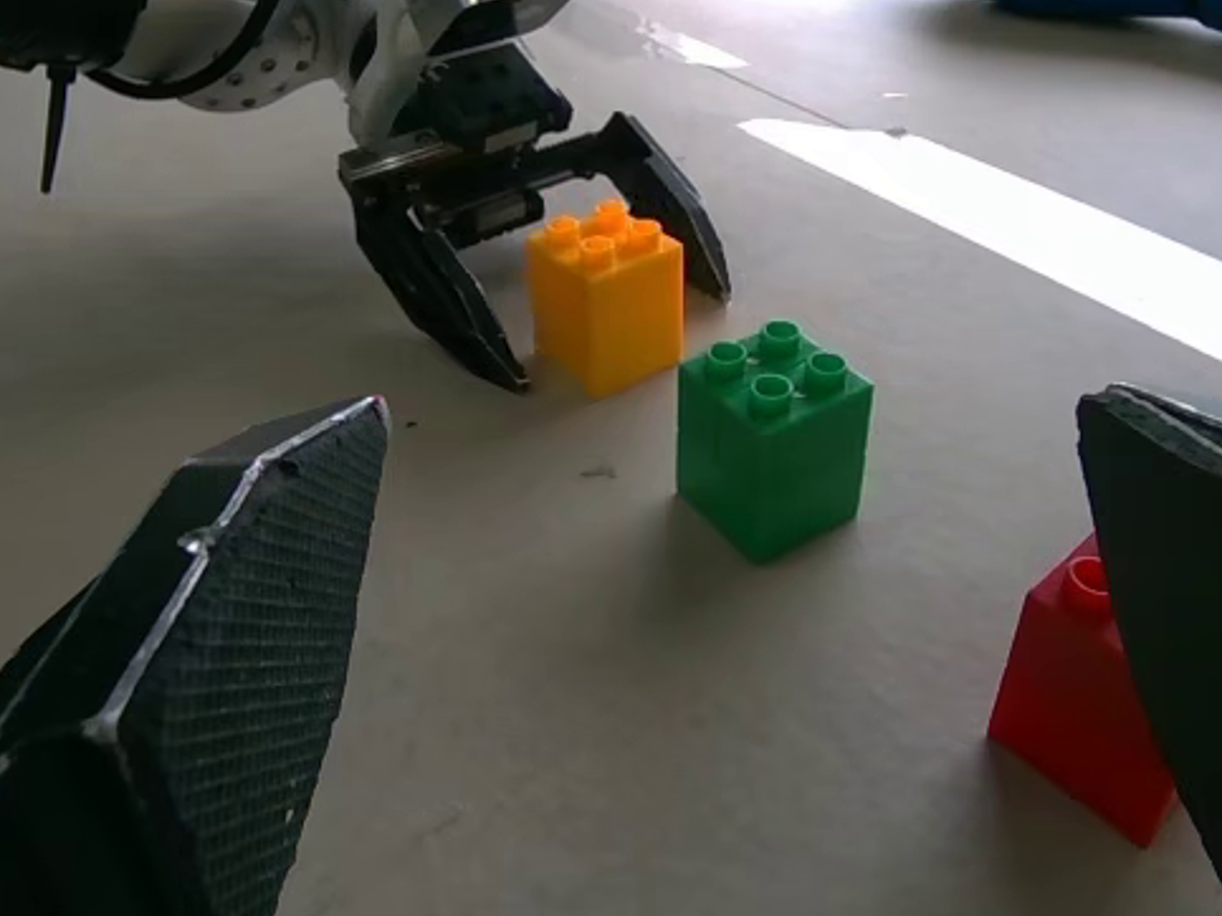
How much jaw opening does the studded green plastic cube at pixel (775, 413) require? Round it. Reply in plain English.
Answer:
Just about 4 cm.
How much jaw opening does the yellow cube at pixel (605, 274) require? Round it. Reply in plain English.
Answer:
Just about 4 cm.
